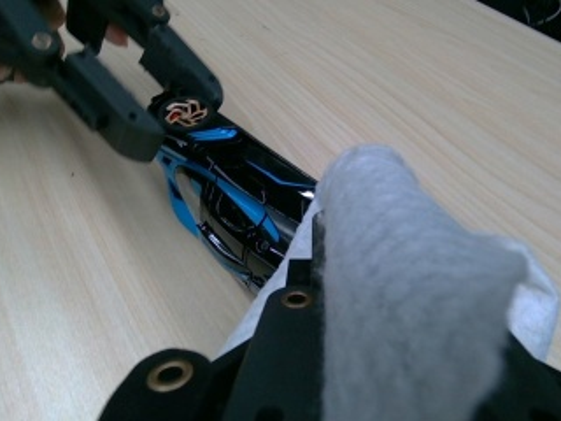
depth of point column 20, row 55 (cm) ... 14.2
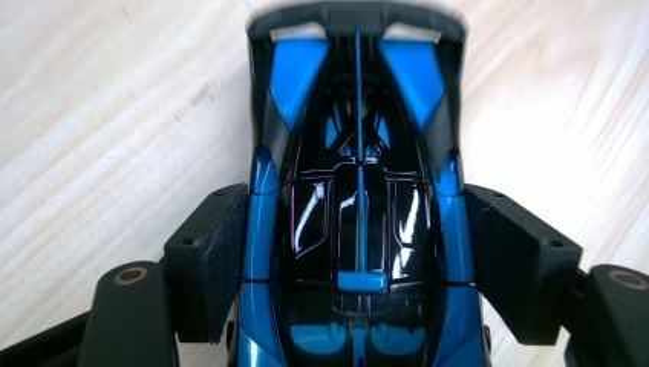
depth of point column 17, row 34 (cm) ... 14.0
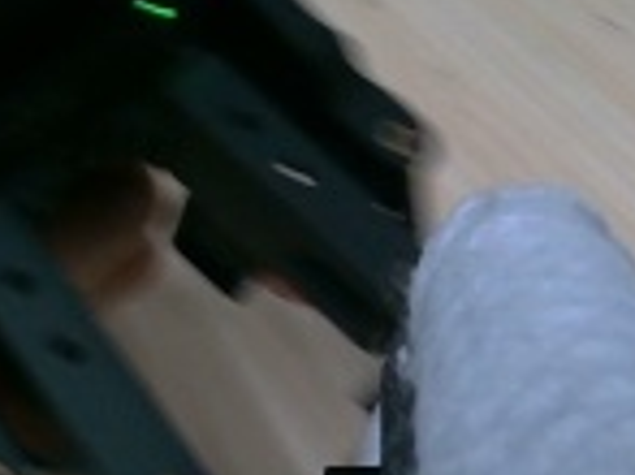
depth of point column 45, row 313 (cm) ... 11.7
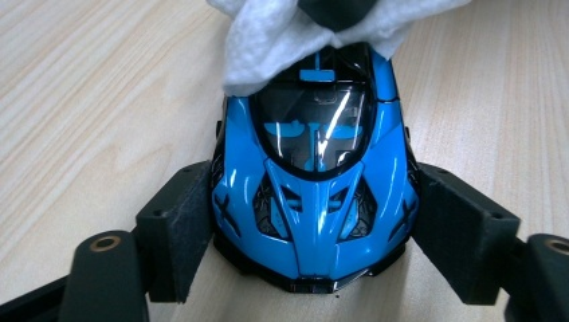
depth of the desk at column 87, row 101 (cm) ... 13.2
